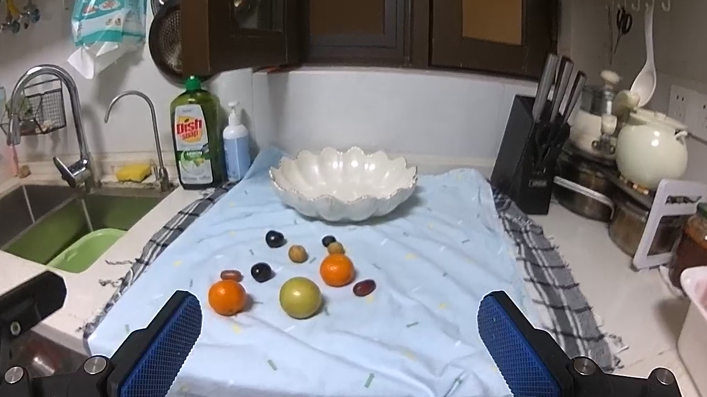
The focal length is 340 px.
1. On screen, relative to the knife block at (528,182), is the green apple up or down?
down
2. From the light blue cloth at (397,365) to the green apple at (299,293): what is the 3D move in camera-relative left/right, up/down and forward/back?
10.2 cm to the left; 5.8 cm up; 6.7 cm forward
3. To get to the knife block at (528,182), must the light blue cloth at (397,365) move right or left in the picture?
right
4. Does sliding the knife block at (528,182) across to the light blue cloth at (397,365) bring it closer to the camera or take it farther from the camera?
closer
